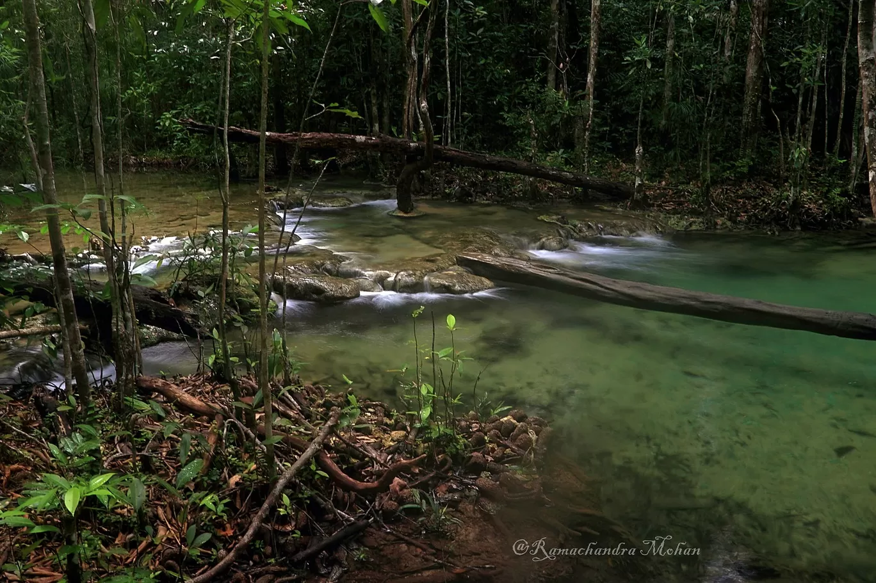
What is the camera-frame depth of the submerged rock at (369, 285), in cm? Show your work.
Edge pixels: (357, 285), (382, 287)
True span across the line of sight ≈ 31.6 cm
Apparent span = √((382 - 357)² + (287 - 285)²) = 25 px
Focal length ≈ 580 px
Depth = focal length · true span / apparent span = 580 · 31.6 / 25 = 733.1 cm
